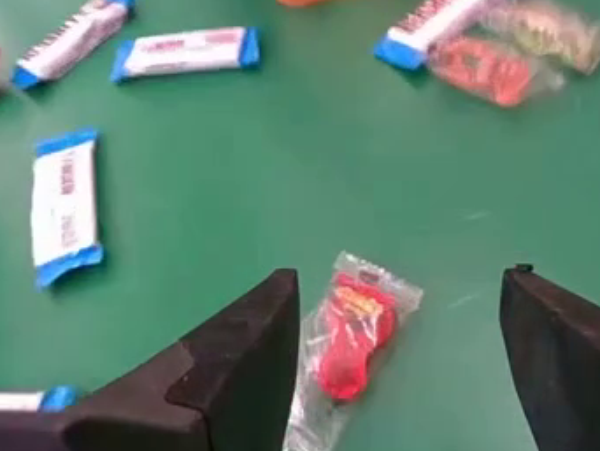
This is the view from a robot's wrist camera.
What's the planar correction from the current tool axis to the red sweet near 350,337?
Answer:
11 mm to the left; 71 mm down
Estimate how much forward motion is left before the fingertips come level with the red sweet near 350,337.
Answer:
89 mm
